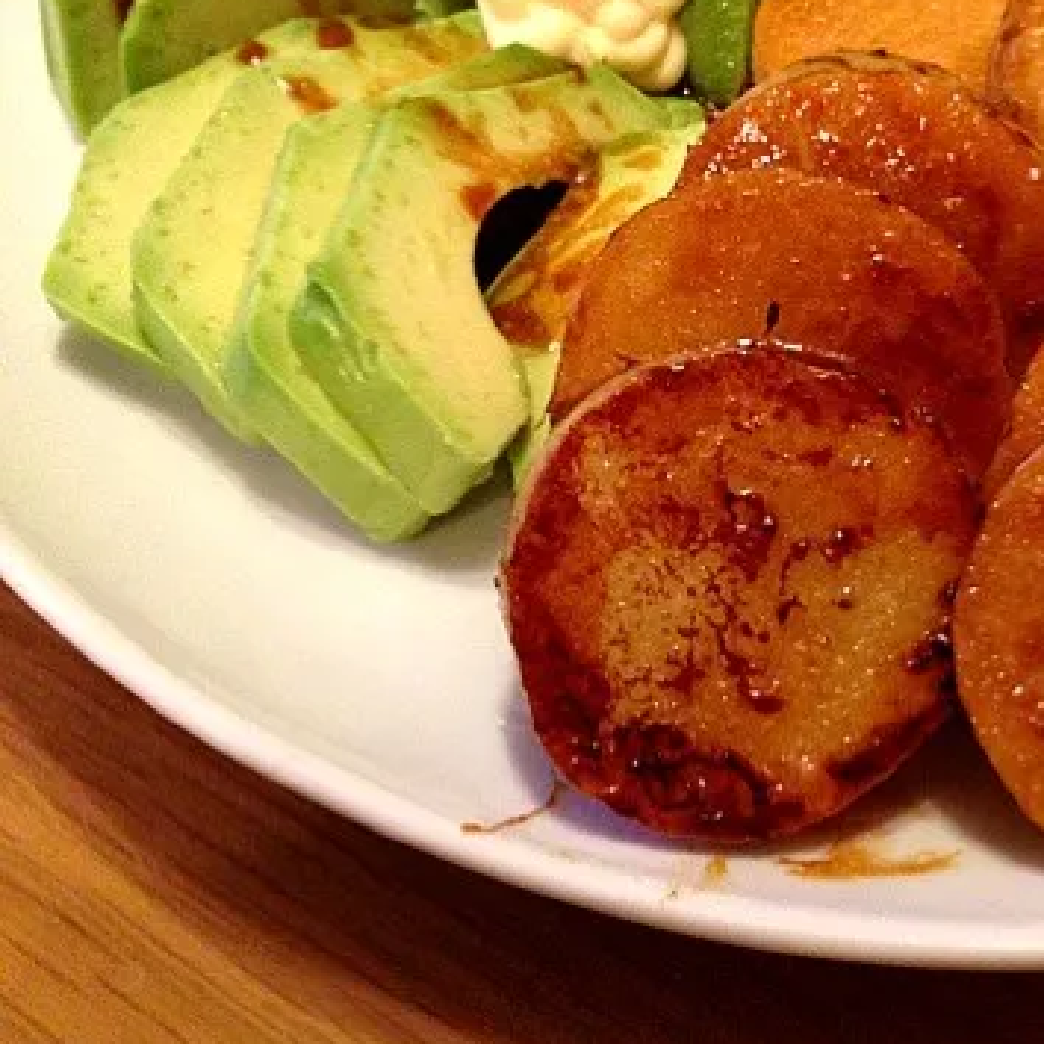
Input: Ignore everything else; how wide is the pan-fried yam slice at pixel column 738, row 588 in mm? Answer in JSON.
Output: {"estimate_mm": 56}
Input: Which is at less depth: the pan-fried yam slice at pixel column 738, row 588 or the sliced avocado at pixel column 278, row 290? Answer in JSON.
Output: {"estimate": "pan-fried yam slice"}
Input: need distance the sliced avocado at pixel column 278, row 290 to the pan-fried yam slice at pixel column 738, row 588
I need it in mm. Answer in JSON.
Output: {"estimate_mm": 87}
